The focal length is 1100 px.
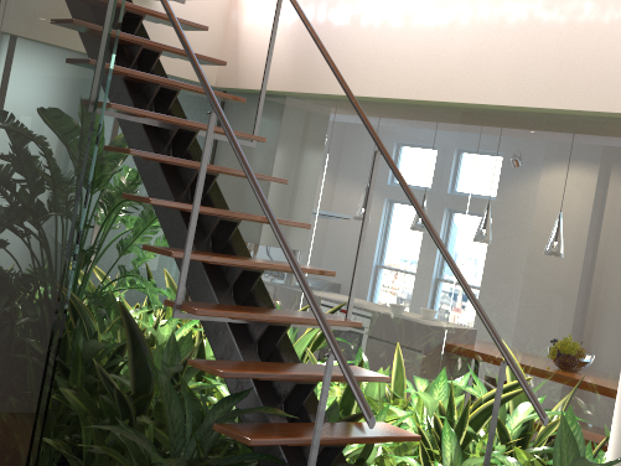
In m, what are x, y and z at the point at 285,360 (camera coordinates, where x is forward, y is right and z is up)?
(4.04, -0.09, -0.46)

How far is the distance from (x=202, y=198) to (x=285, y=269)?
0.55 metres

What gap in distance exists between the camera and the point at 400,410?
507 centimetres

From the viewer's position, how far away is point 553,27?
17.5ft

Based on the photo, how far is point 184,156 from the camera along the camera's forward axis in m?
4.68

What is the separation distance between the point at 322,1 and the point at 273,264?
2971 mm

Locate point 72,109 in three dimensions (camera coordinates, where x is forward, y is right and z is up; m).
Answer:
(4.02, -0.85, 0.44)

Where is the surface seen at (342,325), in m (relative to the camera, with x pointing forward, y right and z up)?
(4.16, 0.12, -0.35)

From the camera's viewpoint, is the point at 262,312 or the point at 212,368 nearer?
the point at 212,368

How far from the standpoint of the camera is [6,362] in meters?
4.14

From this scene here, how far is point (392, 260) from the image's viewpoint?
620 cm

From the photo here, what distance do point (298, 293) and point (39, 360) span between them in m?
2.95

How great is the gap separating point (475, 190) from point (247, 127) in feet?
6.88

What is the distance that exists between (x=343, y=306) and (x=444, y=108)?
1.31 m

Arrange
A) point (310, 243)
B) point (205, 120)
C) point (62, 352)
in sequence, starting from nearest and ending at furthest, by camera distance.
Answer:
point (62, 352) < point (310, 243) < point (205, 120)

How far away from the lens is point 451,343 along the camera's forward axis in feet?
19.0

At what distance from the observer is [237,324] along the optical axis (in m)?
4.03

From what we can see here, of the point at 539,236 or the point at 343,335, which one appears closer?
the point at 539,236

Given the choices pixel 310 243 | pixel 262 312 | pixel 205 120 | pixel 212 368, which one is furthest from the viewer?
pixel 205 120

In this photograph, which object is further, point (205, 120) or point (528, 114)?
point (205, 120)

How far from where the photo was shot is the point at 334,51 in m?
6.57

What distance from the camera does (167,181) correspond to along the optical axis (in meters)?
4.42

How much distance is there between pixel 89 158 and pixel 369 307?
2.68 metres
